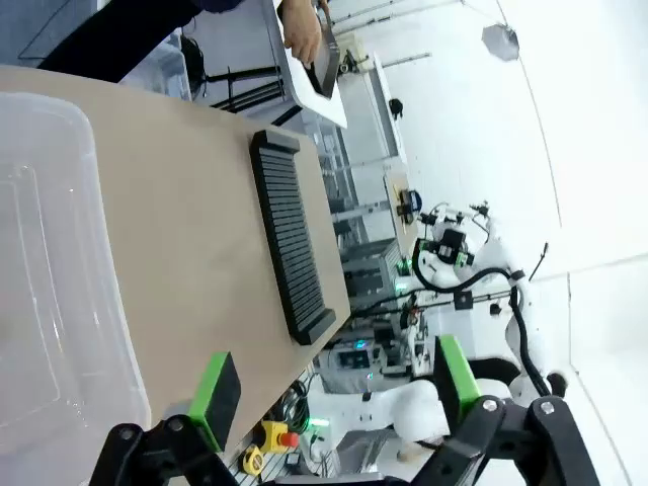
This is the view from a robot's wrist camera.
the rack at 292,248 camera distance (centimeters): 84
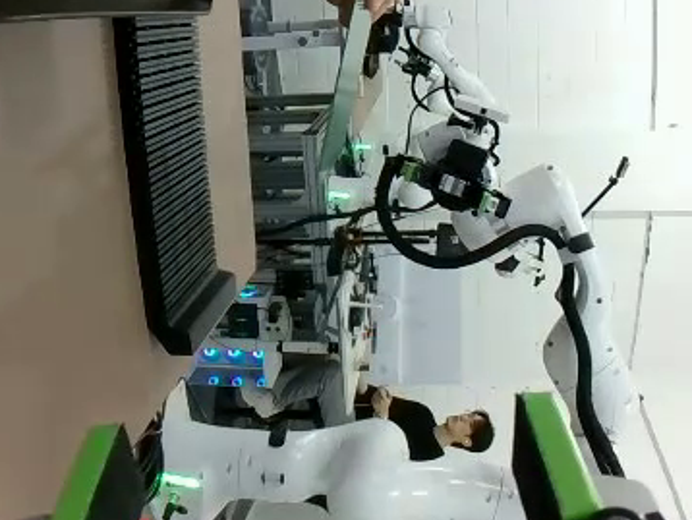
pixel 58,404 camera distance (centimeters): 55
